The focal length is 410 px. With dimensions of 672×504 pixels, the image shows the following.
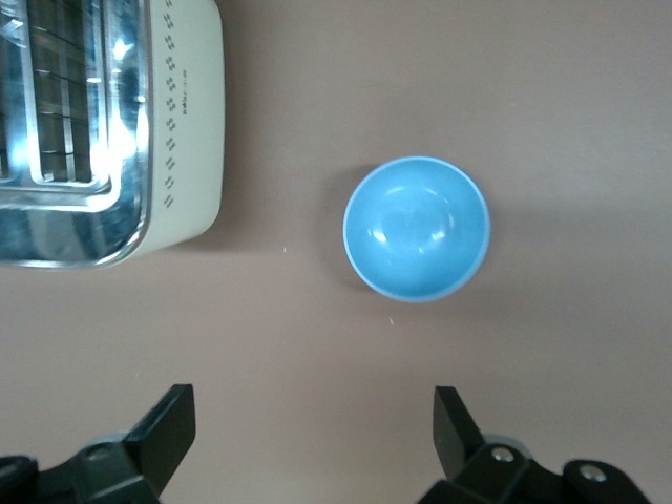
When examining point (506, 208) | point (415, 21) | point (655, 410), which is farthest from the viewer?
point (655, 410)

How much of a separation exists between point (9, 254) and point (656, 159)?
0.568 metres

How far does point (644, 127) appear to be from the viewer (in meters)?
0.408

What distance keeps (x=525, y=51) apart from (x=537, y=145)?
9.1cm

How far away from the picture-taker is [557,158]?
0.415 m

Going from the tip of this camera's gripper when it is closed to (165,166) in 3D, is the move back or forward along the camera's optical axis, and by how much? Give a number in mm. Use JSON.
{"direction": "forward", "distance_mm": 109}

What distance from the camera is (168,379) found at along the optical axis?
0.464 m

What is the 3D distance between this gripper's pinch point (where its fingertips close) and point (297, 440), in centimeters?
34.6

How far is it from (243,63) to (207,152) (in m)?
0.117

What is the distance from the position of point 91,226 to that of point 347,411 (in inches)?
13.02

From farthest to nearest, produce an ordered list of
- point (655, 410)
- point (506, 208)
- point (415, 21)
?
point (655, 410) > point (506, 208) > point (415, 21)

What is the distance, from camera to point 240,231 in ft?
1.424

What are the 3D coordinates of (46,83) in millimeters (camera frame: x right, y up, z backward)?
(-187, 111, -258)

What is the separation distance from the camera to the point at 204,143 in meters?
0.340

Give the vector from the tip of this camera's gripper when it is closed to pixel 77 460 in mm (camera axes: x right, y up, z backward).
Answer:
(-57, 10, 61)

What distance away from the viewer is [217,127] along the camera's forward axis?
37.6 centimetres

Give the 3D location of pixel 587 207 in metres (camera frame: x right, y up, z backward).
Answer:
(0.260, 0.051, -0.422)

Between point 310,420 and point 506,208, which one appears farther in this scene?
point 310,420

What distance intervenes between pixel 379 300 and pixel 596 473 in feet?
1.157

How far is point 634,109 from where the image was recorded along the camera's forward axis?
40.5cm

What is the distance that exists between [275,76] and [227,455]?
1.402 ft

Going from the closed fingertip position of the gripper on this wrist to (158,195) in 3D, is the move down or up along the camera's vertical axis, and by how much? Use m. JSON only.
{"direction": "up", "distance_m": 0.102}

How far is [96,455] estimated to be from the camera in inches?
4.07

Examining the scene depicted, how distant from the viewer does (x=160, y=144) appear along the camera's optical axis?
0.865ft

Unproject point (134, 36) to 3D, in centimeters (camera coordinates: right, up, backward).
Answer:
(-12.1, 13.1, -23.9)

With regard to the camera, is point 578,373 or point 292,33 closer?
point 292,33
